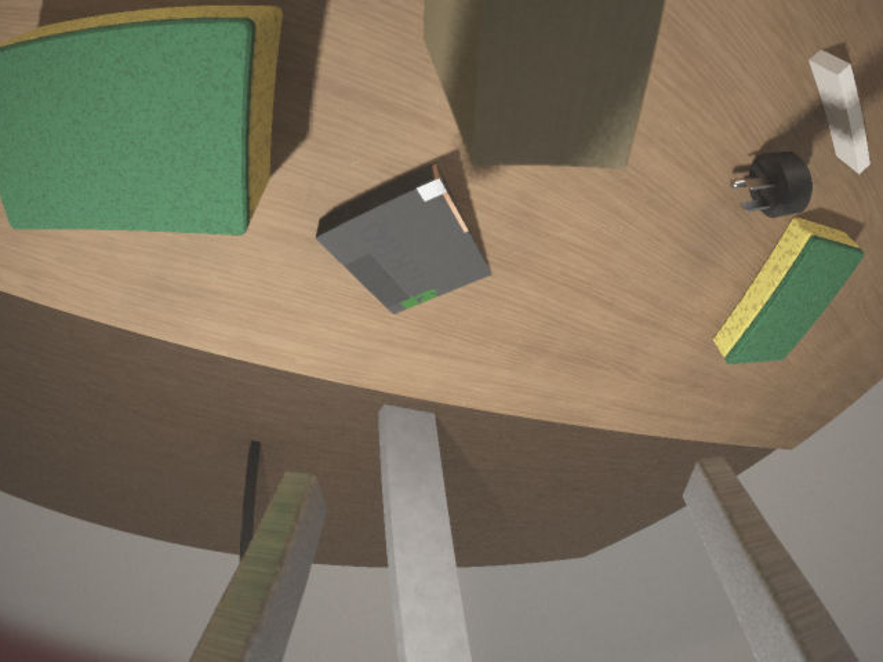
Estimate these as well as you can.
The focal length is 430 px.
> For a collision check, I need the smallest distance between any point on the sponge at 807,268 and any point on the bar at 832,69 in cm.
5cm
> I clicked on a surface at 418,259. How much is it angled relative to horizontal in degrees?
12 deg
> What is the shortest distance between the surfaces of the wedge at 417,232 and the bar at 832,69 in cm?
19cm
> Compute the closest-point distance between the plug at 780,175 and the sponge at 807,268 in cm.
3cm
